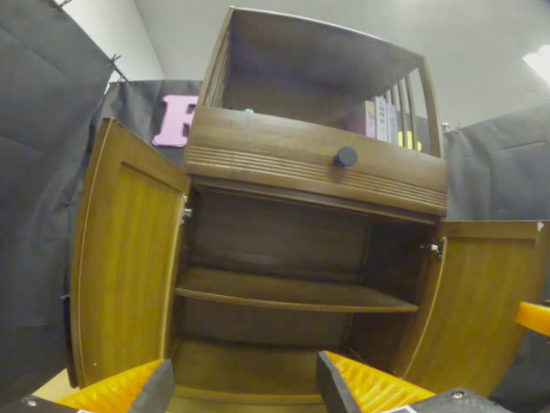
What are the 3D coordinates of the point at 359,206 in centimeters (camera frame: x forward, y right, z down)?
(47.2, 15.1, -0.2)

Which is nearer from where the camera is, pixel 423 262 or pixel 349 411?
pixel 349 411

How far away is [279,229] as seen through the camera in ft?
2.33

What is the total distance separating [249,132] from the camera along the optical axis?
43.7 cm

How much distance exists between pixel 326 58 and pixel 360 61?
0.10m

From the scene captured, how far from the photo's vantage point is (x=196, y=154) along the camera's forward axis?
41.7cm

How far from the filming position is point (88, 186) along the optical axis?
0.18m

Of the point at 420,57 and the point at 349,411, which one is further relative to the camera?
the point at 420,57

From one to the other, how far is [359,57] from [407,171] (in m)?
0.42

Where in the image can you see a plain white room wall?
[91, 1]

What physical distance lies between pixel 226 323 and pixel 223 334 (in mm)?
40

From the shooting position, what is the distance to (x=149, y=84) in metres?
1.10

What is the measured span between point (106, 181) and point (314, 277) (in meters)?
0.63

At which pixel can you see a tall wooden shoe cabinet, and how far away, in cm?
[290, 251], 71.3 cm

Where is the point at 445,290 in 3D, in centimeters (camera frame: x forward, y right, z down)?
(46.7, 36.1, 18.6)

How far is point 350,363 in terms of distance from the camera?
12.3cm

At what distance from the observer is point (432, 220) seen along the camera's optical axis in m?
0.51

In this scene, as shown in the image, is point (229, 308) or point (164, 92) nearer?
point (229, 308)

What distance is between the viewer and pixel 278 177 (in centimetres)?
43.6
